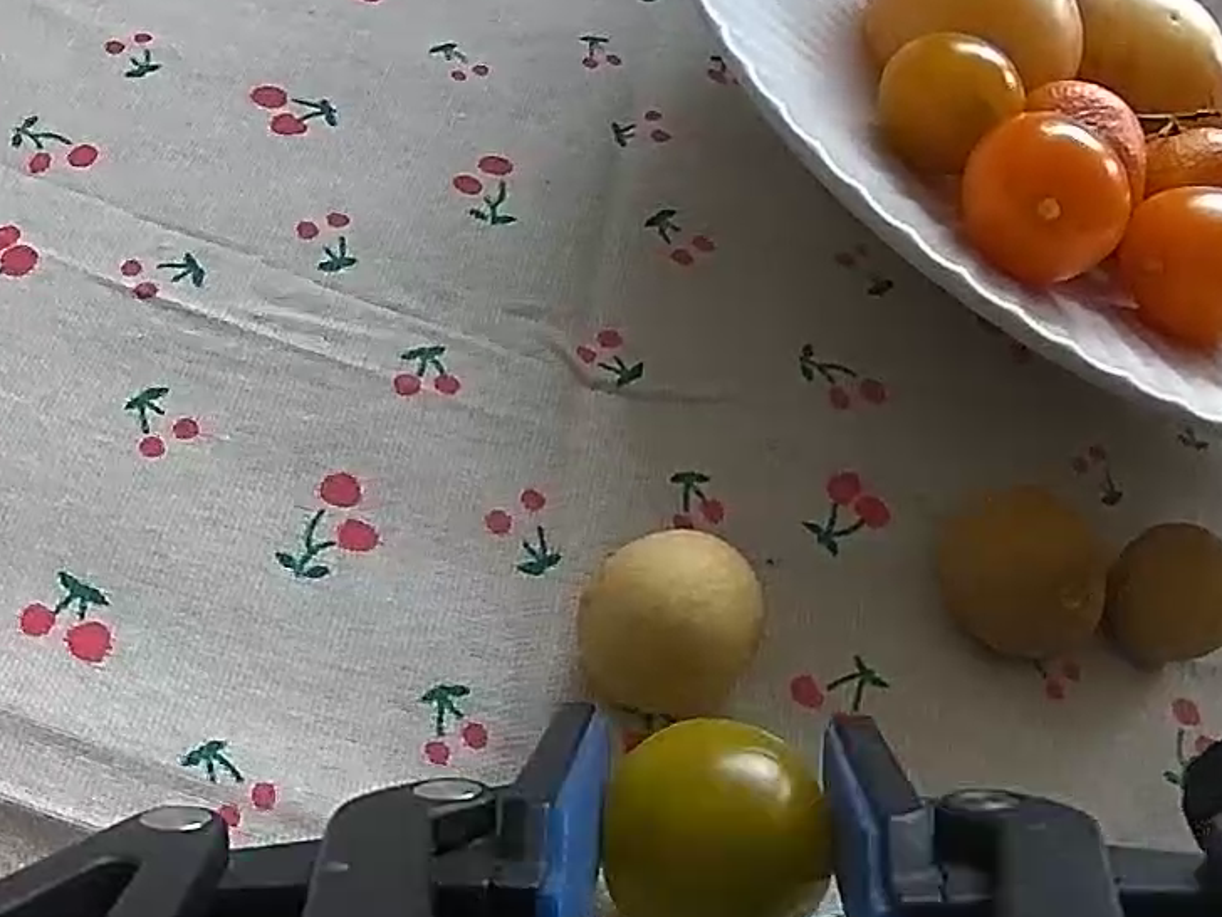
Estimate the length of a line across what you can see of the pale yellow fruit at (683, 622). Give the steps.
Actual span ≈ 2.5 cm
Edge pixels: (580, 609), (759, 633)
Span in pixels = √((759 - 580)² + (633 - 609)²) = 181 px
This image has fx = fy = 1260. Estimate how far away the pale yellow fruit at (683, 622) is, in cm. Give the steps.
Distance from the camera = focal length · actual span / span in pixels = 1260 · 2.5 / 181 = 17.4 cm
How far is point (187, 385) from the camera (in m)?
0.18
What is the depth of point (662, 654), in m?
0.17
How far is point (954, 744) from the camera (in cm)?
19.5
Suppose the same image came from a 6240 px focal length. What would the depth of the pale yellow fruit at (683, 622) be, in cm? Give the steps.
Distance from the camera = focal length · actual span / span in pixels = 6240 · 2.5 / 181 = 86.2 cm
